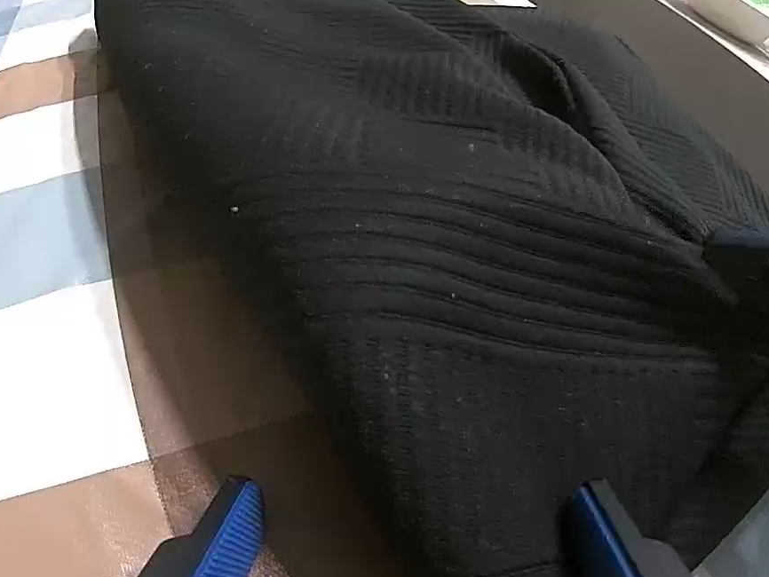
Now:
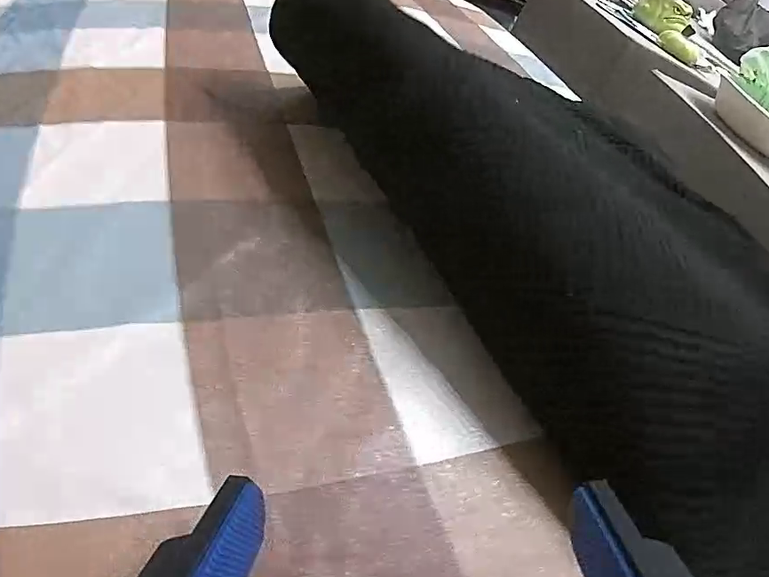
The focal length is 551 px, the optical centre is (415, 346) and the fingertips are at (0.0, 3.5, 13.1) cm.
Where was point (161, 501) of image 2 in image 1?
[95, 464]
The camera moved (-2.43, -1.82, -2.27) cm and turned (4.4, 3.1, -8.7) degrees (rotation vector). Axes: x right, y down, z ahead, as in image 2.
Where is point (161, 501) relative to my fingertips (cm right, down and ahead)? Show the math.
Match in image 1: (95, 464)
Lens distortion: too large to triangulate
Depth by eye: about 14.8 cm
Right of the camera: about -7.7 cm
Down from the camera: about 4.7 cm
Offset = (right, down, depth) - fingertips = (-7.7, 4.7, 14.8) - (0.0, 3.5, 13.1) = (-7.7, 1.2, 1.7) cm
If I closed now, would that point be between the fingertips? no
